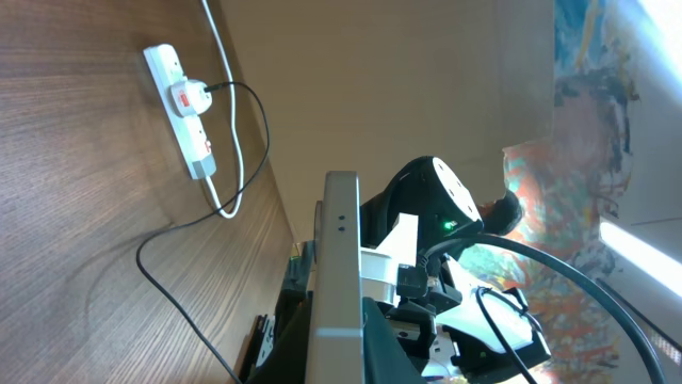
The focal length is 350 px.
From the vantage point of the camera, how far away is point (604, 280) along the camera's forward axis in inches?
115.84

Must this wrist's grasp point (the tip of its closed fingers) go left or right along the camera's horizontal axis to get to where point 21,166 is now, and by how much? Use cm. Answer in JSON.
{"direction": "left", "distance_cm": 26.6}

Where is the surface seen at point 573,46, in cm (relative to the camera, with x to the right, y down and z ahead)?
(158.2, -99.9, 232.9)

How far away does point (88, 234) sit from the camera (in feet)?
1.104

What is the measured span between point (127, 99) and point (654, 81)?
3.192m

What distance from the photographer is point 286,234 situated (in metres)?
1.005

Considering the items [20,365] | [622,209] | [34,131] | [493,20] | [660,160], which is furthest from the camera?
[622,209]

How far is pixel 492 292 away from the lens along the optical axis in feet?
1.269

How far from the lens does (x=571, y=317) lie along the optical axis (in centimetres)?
316.2

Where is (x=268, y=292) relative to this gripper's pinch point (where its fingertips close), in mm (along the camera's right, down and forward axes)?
(-166, 192, 686)

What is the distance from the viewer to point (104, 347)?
330 millimetres

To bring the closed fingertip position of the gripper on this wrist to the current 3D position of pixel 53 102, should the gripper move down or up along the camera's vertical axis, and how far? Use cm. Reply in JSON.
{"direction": "up", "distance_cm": 12.0}

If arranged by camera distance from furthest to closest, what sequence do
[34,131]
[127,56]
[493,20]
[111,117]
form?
1. [493,20]
2. [127,56]
3. [111,117]
4. [34,131]

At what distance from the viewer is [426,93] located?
0.894m

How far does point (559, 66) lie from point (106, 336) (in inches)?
113.85

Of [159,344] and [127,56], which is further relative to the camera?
[127,56]

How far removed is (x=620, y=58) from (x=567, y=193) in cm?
100.0

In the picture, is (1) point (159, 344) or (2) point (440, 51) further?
(2) point (440, 51)

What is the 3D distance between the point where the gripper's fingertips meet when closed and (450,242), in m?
0.180

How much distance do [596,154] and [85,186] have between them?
315.2cm

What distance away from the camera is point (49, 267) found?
0.292m

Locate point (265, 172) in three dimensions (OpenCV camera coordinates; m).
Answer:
(-0.202, -0.055, 0.921)

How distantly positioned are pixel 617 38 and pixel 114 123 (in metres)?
2.990

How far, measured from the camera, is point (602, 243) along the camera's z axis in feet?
9.271

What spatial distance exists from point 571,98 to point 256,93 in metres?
2.481

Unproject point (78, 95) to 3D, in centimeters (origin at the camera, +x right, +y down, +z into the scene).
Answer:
(-27.5, -10.2, 35.7)

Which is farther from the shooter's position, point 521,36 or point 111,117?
point 521,36
